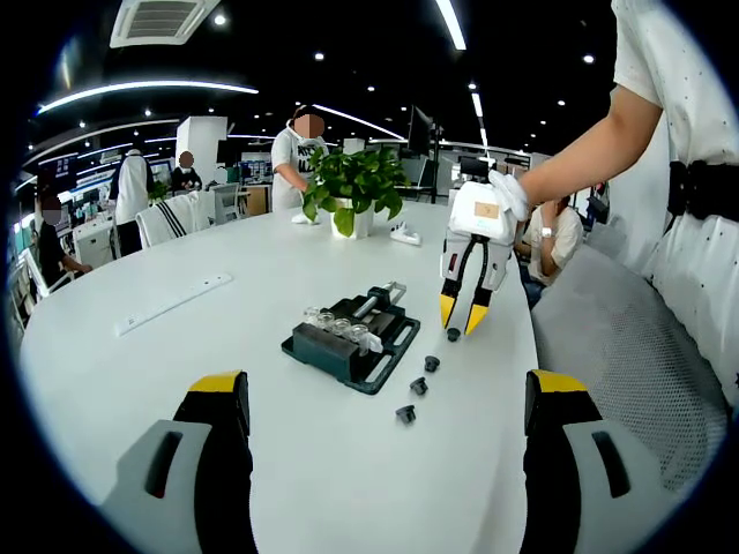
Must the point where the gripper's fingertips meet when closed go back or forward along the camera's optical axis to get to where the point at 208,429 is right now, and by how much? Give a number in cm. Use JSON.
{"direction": "back", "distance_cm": 6.7}

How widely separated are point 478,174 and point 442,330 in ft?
14.358

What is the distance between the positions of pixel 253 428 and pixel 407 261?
50.5 cm

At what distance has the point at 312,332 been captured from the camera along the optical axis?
0.826ft

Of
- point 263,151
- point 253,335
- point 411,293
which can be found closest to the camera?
point 253,335

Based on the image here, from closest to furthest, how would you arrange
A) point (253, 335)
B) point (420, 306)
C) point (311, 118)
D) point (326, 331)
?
1. point (326, 331)
2. point (253, 335)
3. point (420, 306)
4. point (311, 118)

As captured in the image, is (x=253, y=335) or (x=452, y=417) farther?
(x=253, y=335)

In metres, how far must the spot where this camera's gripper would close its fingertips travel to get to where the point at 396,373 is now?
0.157

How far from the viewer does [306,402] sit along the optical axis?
0.690ft

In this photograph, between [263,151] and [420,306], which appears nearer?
[420,306]

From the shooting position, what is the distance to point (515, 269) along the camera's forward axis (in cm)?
61.0

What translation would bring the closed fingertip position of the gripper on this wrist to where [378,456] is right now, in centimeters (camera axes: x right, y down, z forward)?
(-0.7, 9.8, 4.6)

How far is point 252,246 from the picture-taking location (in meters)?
0.658

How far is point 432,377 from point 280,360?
7.11 inches

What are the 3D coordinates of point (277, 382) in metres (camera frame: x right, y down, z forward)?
(-0.114, 0.122, 0.229)

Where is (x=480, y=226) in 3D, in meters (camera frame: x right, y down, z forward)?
(0.098, -0.043, 0.225)

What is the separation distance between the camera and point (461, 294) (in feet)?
1.484

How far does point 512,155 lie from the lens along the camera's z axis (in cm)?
479.4

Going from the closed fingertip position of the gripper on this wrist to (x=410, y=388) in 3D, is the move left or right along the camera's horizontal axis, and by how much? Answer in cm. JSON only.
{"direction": "right", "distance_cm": 2.7}

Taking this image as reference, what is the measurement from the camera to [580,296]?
279 mm

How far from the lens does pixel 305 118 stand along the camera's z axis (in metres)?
1.338

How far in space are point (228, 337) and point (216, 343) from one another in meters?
0.020

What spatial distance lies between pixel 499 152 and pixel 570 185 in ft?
19.427

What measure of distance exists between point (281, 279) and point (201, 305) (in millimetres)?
174

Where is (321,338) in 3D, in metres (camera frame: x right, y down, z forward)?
(-0.064, 0.072, 0.245)

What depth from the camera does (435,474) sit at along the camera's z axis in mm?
143
